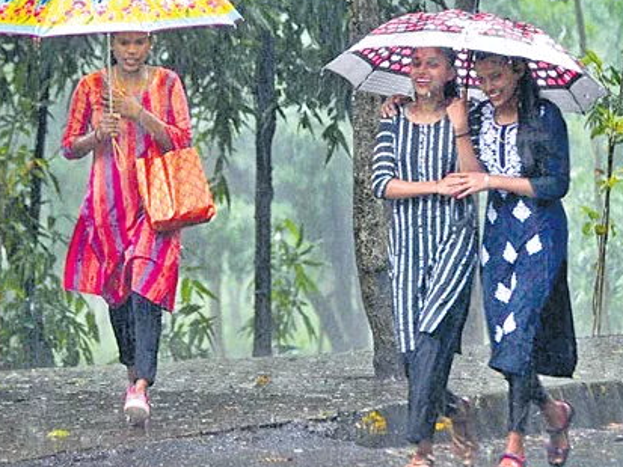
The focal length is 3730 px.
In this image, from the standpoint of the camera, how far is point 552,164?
14003 millimetres

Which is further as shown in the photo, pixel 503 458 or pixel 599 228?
pixel 599 228

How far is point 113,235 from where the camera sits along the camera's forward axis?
1742cm

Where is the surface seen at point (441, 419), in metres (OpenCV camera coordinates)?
(0.61, 0.88, 17.58)

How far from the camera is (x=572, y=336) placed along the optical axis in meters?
14.6

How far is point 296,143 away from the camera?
234 feet

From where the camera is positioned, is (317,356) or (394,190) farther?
(317,356)

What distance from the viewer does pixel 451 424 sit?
593 inches

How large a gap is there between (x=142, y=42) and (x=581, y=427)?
3.57m

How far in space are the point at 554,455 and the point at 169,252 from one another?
10.4 feet

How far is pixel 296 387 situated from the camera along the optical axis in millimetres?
20482

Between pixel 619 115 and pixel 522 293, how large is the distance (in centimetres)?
1584

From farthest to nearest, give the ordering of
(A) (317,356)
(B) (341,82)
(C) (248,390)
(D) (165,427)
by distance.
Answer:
(B) (341,82) → (A) (317,356) → (C) (248,390) → (D) (165,427)

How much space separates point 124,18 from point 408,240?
2452 millimetres

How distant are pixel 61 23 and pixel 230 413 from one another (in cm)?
249

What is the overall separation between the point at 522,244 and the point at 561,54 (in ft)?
2.46

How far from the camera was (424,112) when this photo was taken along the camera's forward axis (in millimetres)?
14385

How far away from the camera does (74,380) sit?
71.5ft

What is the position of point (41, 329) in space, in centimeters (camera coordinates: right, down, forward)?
(-223, 79, 3081)

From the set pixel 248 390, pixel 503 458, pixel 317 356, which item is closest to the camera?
pixel 503 458

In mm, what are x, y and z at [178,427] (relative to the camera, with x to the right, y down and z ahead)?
(-606, 885, 17028)

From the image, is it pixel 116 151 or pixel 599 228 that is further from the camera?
pixel 599 228

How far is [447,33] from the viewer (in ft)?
45.5
